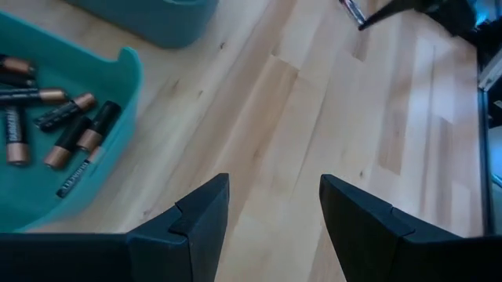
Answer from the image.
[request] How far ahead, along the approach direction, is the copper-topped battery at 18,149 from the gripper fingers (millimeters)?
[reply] 85mm
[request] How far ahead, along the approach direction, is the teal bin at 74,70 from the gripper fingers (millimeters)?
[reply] 137mm
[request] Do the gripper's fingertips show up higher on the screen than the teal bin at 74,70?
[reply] No
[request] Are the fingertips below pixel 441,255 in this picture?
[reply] No
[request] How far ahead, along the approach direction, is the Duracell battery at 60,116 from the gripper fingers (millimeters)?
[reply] 112mm
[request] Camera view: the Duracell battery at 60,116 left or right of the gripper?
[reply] Left
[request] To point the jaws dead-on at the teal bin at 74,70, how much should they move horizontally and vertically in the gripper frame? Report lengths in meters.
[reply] Left by 0.171m / up by 0.040m
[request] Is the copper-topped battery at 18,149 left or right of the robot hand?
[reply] Left
